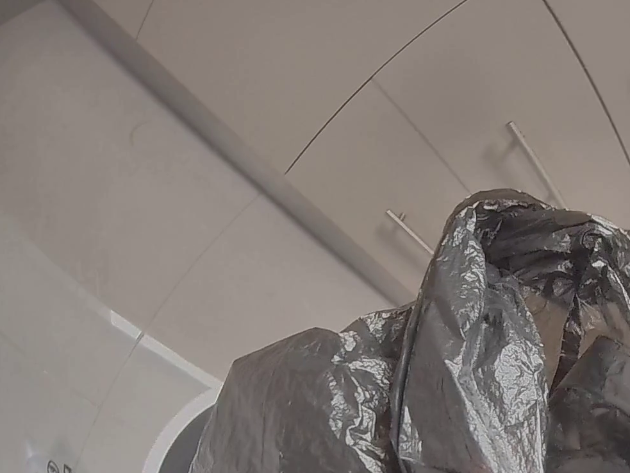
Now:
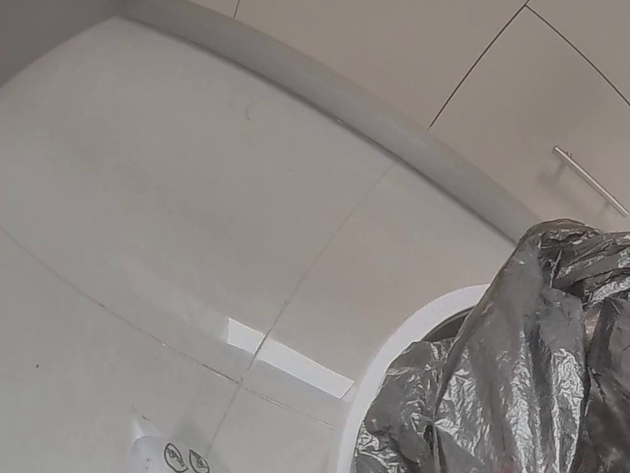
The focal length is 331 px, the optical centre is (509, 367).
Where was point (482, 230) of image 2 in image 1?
[334, 263]
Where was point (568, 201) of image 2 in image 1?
[404, 255]
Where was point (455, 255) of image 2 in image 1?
[299, 291]
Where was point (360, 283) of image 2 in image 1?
[204, 319]
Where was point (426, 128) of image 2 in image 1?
[283, 175]
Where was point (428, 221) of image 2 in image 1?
[279, 258]
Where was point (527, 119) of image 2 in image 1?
[368, 180]
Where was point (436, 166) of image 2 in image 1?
[296, 203]
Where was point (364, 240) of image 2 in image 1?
[214, 278]
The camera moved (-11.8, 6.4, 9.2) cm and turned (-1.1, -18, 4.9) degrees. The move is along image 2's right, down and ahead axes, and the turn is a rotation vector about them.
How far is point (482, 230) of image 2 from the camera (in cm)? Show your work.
Same point in image 1: (334, 263)
Lens distortion: too large to triangulate
Depth by eye ~ 59.6 cm
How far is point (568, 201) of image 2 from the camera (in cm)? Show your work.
Same point in image 1: (404, 255)
Lens distortion: too large to triangulate
Depth by eye ~ 49.4 cm
